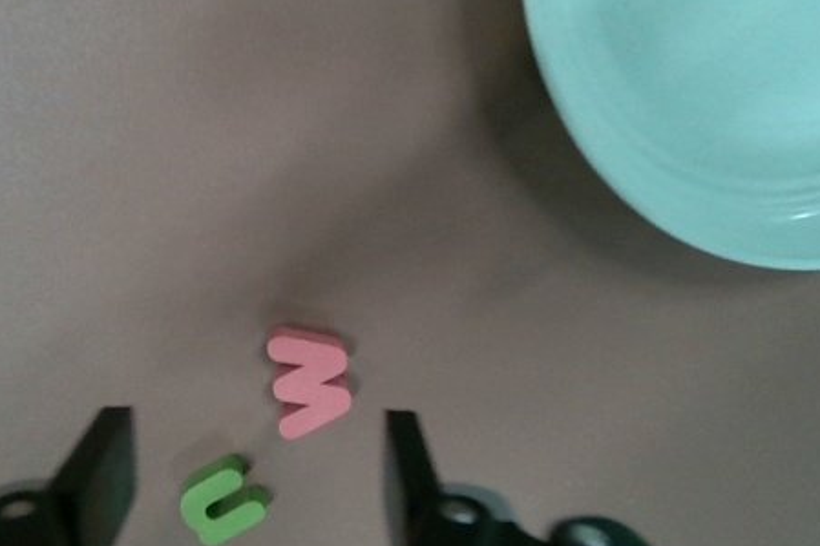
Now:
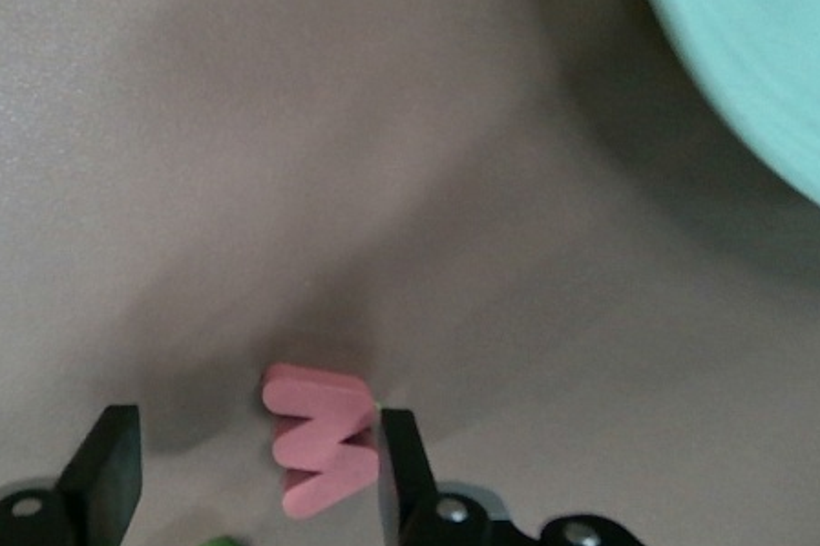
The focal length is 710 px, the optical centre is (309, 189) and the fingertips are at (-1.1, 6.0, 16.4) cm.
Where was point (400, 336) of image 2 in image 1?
[368, 307]
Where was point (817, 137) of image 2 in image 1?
[663, 174]
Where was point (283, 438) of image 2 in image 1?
[281, 380]
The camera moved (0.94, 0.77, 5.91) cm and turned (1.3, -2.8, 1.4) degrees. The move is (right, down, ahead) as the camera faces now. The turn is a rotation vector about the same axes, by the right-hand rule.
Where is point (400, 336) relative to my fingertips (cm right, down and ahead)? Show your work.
Match in image 1: (368, 307)
Lens distortion: small
Without the rotation = (368, 307) rotated by (-1.3, 2.8, -1.4) degrees = (407, 322)
Disparity in y = 322 - 336 = -14 px
Pixels from centre = 322 - 189 = 133 px
Depth = (focal length * move down - pixels from centre * move ahead) / disparity = (710 * 0.77 - 133 * 5.91) / (-14) = (546.7 - 786.03) / (-14) = -239.33 / (-14) = 17.1 cm
Right of the camera = (x - centre x) * depth / focal length = (400 - 309) * 17.1 / 710 = 2.2 cm
Down from the camera = (y - centre y) * depth / focal length = (336 - 189) * 17.1 / 710 = 3.5 cm
Offset = (right, down, depth) - fingertips = (2.2, 3.5, 17.1) - (-1.1, 6.0, 16.4) = (3.3, -2.5, 0.7) cm
Between the fingers? no
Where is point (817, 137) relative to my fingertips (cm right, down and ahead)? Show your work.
Match in image 1: (663, 174)
Lens distortion: small
Without the rotation = (663, 174) rotated by (-1.3, 2.8, -1.4) degrees = (707, 181)
Disparity in x = 707 - 817 = -110 px
Pixels from centre = 707 - 309 = 398 px
Depth = (focal length * move right - pixels from centre * move ahead) / disparity = (710 * 0.94 - 398 * 5.91) / (-110) = (667.4 - 2352.18) / (-110) = -1684.78 / (-110) = 15.3 cm
Right of the camera: about 11.1 cm
Down from the camera: about -1.1 cm
Offset = (right, down, depth) - fingertips = (11.1, -1.1, 15.3) - (-1.1, 6.0, 16.4) = (12.2, -7.1, -1.1) cm
Between the fingers? no
